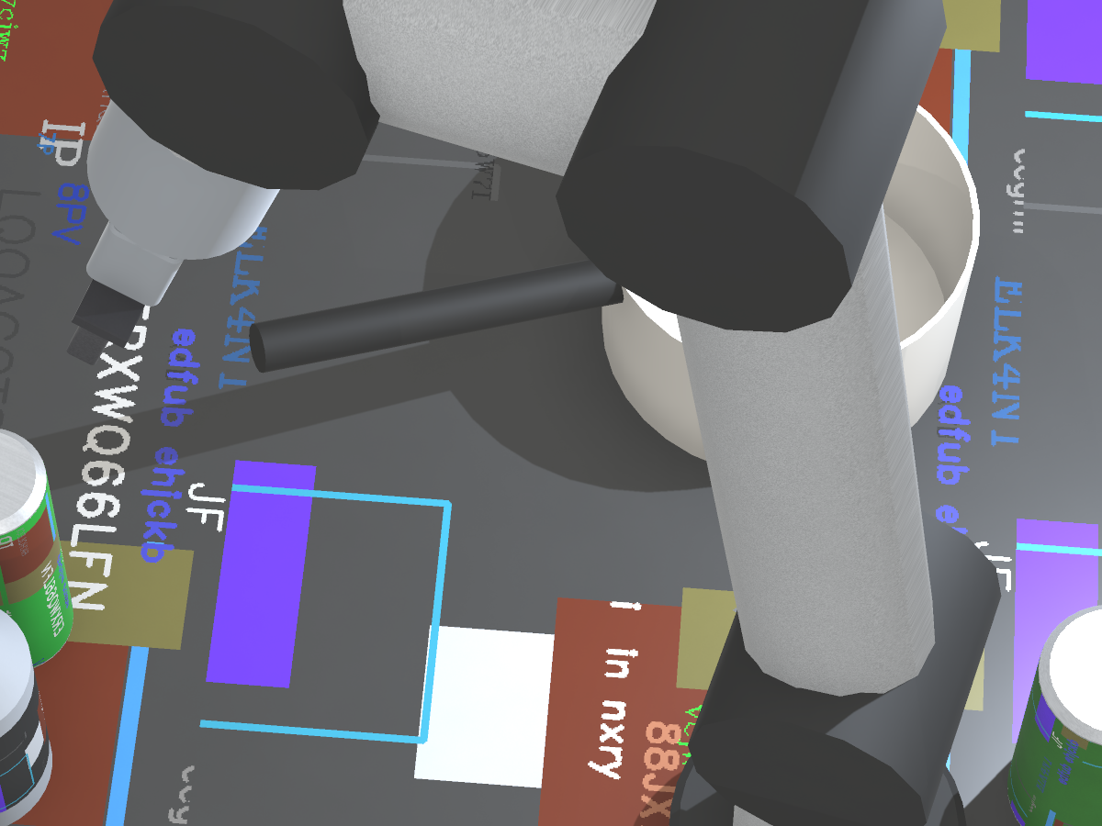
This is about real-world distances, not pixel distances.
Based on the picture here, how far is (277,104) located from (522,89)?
8.9 centimetres

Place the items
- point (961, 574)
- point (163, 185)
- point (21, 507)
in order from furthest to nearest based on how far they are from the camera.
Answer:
point (21, 507) > point (961, 574) > point (163, 185)

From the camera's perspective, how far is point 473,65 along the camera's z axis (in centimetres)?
126.2

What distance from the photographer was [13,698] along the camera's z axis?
1.647 m

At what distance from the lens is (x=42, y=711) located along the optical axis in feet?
5.587

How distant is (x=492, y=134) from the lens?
1.274m

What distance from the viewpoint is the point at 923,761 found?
1.518 metres

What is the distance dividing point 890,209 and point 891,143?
639 mm

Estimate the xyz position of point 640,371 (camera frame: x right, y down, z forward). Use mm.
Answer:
(41, -19, 1798)

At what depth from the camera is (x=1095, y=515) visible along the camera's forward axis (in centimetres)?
181.0

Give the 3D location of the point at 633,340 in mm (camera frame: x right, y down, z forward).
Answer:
(37, -33, 1784)

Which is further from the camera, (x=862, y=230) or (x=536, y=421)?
(x=536, y=421)

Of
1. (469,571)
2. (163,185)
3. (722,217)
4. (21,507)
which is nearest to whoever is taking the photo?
(722,217)

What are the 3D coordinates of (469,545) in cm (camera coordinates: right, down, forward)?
(-3.7, 6.0, 179.7)

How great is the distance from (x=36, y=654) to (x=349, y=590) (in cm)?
14.4

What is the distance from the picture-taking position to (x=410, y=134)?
191.0cm

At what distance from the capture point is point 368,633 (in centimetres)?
177.4

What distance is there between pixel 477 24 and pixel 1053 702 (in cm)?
49.8

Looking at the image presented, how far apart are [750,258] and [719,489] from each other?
0.659 feet

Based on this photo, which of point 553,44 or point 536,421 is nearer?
point 553,44

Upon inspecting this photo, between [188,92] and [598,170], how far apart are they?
161mm

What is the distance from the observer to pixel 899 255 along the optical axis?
187.4 cm
